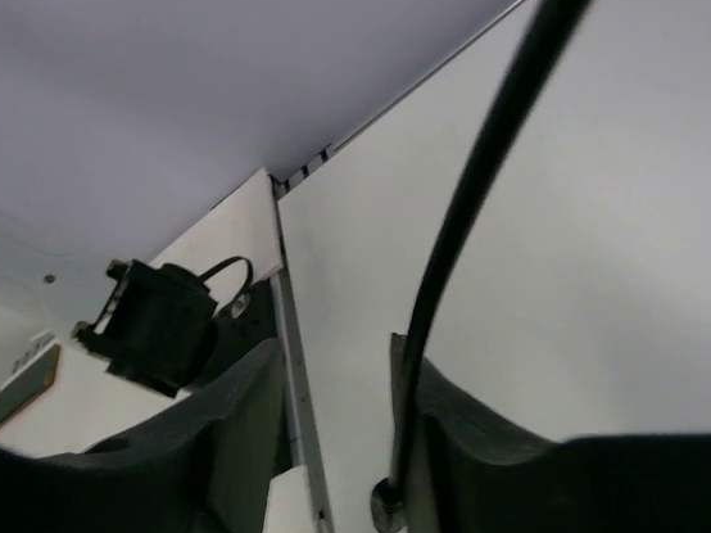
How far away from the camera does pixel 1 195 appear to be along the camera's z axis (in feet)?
1.97

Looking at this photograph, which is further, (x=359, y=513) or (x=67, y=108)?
(x=67, y=108)

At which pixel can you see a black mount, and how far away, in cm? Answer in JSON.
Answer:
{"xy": [154, 320], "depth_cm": 33.7}

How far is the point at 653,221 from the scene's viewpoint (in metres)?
0.29

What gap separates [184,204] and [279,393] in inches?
22.37

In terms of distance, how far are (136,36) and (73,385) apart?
455mm

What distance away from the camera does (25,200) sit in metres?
0.61

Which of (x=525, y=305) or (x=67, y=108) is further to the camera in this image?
(x=67, y=108)

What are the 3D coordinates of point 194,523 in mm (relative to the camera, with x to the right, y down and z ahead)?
(-22, 35, 67)

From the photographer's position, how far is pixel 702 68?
12.74 inches

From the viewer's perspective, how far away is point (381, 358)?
366 mm

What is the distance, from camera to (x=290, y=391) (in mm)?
399

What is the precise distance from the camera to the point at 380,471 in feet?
1.04

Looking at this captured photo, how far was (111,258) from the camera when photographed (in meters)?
0.34

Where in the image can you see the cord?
(480, 176)

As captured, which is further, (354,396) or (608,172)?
(354,396)

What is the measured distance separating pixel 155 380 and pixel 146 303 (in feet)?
0.19

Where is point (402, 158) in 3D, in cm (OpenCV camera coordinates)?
(4.3, -10.0, 47.5)

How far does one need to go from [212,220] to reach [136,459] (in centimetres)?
61.6
